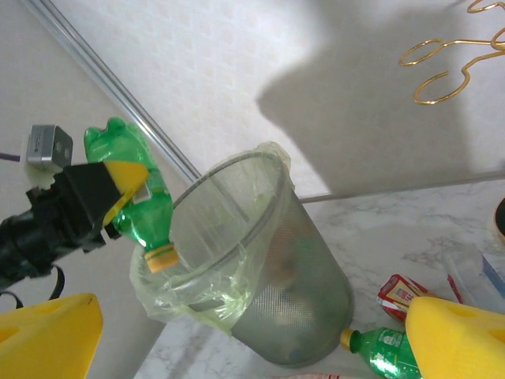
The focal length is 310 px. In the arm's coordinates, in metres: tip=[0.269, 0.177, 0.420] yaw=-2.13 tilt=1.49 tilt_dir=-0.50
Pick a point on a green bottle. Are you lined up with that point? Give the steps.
Green bottle: at (384, 349)
Spot straight below the gripper: below the picture
Gap right in the picture ≈ -0.025 m
Gap up in the picture ≈ 0.176 m
Picture right, in the arm's axes = (cos(yaw), sin(yaw)) = (cos(-2.13), sin(-2.13)) = (-0.531, -0.848)
Picture up, in the arm's axes = (-sin(yaw), cos(yaw)) = (0.848, -0.531)
Move = gap right × picture right + gap up × picture up = -0.025 × (-0.531, -0.848) + 0.176 × (0.848, -0.531) = (0.163, -0.072) m
Target = tip + move = (0.269, 0.177) + (0.163, -0.072) = (0.432, 0.105) m
Length of the move = √(0.163² + (-0.072)²) = 0.178 m
Lined up (within 0.02 m)? 0.178 ≥ 0.02, so no
